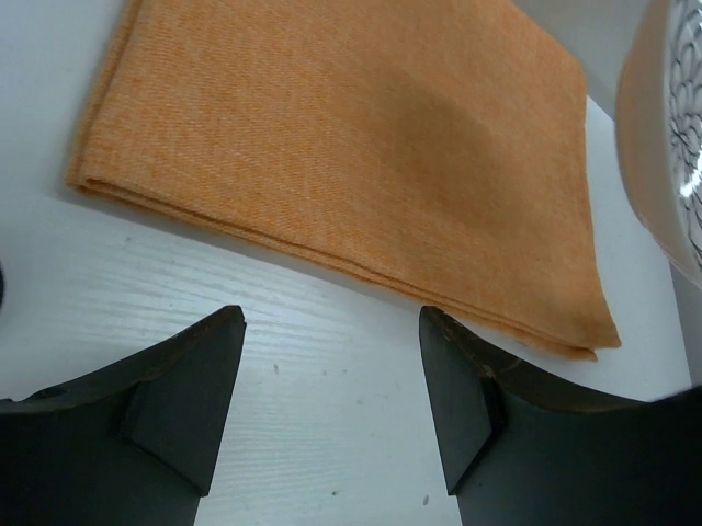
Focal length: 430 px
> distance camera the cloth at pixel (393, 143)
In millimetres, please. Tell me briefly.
Approximately 298 mm.
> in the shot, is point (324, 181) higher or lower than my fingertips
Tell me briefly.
Point (324, 181) is higher in the shot.
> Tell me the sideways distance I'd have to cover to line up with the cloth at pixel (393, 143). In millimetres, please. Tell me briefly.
It comes to 34 mm to the right.
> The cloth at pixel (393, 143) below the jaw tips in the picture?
No.
